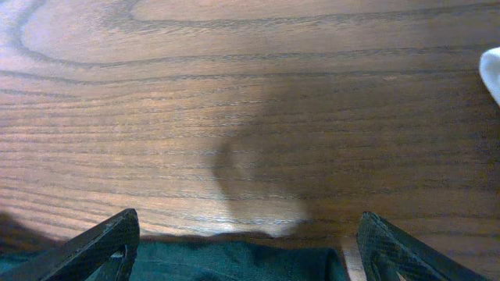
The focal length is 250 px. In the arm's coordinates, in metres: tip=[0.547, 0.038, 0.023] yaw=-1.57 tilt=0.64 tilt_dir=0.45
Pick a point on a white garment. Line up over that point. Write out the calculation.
White garment: pixel (494, 70)
Spot straight below the gripper: (266, 219)
Gap right in the image ≈ 0.090 m
Gap up in the image ≈ 0.061 m
Image right, in the arm's axes = (cos(yaw), sin(yaw)) = (cos(-1.57), sin(-1.57)) = (0.001, -1.000)
Image up, in the arm's axes = (-sin(yaw), cos(yaw)) = (1.000, 0.001)
Move = gap right · image right + gap up · image up = 0.090 · (0.001, -1.000) + 0.061 · (1.000, 0.001) = (0.061, -0.090) m
Goal = tip + move = (0.547, 0.038) + (0.061, -0.090) = (0.608, -0.052) m
Length of the move = √(0.061² + (-0.090)²) = 0.109 m
Lined up before the move (within 0.02 m)? 0.109 ≥ 0.02, so no
